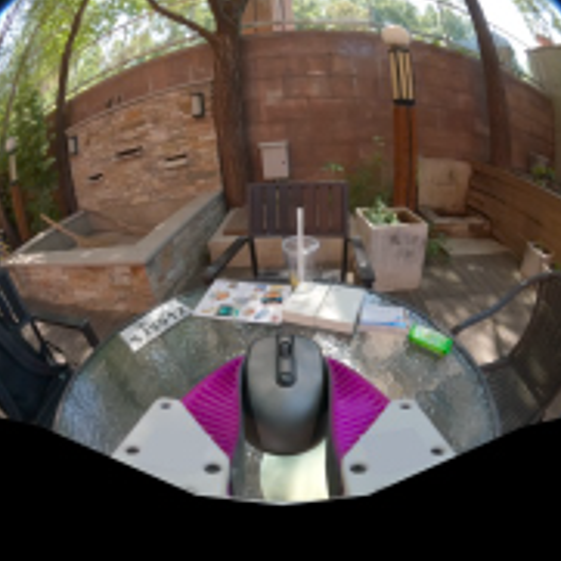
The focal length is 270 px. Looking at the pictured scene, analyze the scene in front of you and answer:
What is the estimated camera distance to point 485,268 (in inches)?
77.92

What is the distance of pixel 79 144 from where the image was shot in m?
2.932

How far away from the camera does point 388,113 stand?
2.695 m

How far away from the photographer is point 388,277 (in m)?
1.804

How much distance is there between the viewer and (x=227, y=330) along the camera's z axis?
561mm

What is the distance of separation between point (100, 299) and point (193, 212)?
118.0 centimetres

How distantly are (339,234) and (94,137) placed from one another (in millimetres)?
3949

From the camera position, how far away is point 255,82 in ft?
8.698

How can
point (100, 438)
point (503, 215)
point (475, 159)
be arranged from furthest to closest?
point (475, 159)
point (503, 215)
point (100, 438)

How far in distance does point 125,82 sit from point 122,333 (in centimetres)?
406.8

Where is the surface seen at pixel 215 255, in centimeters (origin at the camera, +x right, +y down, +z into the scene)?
(-58.6, -21.9, 239.0)

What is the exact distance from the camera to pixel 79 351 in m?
1.503

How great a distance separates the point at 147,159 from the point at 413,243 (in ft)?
10.880

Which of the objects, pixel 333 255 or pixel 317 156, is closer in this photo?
pixel 333 255

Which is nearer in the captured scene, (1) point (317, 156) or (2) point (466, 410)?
(2) point (466, 410)

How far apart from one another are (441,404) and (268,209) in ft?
3.690

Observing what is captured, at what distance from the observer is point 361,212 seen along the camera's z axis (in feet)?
6.213

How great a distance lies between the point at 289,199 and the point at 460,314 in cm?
136.7

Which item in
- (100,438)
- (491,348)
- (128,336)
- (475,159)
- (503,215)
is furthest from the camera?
(475,159)

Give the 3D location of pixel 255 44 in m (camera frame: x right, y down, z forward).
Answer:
(-0.317, -2.877, 2.368)

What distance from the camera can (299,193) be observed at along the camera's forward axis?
4.015ft

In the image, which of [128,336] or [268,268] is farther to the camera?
[268,268]

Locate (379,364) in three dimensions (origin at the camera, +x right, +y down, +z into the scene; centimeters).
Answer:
(17.5, 15.1, 44.5)
